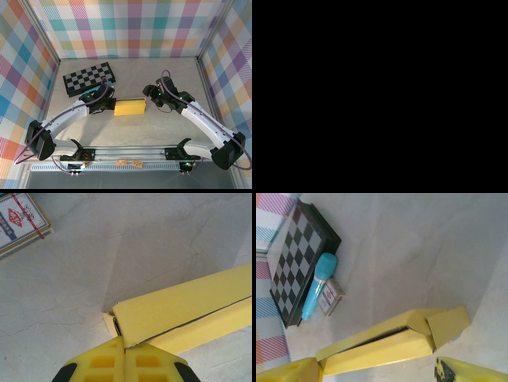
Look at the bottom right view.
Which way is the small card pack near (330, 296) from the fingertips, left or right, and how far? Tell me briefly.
Estimate: 11.2 centimetres to the left.
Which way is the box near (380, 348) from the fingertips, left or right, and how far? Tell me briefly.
Estimate: 0.5 centimetres to the right.
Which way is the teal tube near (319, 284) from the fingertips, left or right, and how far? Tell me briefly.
Estimate: 14.0 centimetres to the left.
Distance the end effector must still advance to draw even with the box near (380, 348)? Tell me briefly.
7.9 centimetres along the approach axis.
